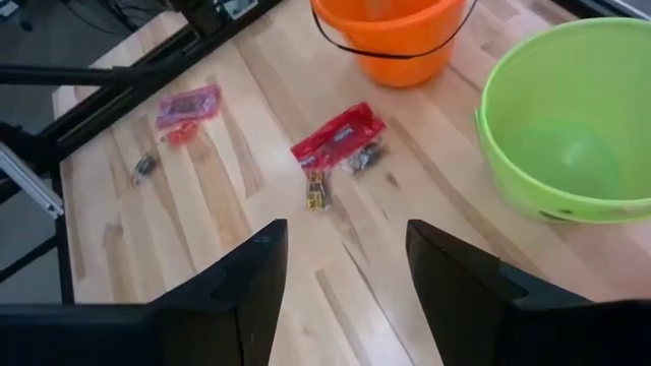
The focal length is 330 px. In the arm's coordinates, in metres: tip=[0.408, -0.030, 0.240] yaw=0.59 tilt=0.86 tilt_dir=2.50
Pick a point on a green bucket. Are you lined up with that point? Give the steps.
Green bucket: pixel (564, 115)
Going straight down, the gripper lands at: (425, 303)
Gap right in the picture ≈ 0.153 m
Gap up in the picture ≈ 0.167 m
Picture right, in the arm's axes = (cos(yaw), sin(yaw)) = (cos(0.59), sin(0.59)) = (0.831, 0.556)
Picture up, in the arm's axes = (-sin(yaw), cos(yaw)) = (-0.556, 0.831)
Move = gap right × picture right + gap up × picture up = 0.153 × (0.831, 0.556) + 0.167 × (-0.556, 0.831) = (0.034, 0.224) m
Goal = tip + move = (0.408, -0.030) + (0.034, 0.224) = (0.442, 0.194) m
Length of the move = √(0.034² + 0.224²) = 0.227 m
Lined up (within 0.02 m)? 0.227 ≥ 0.02, so no
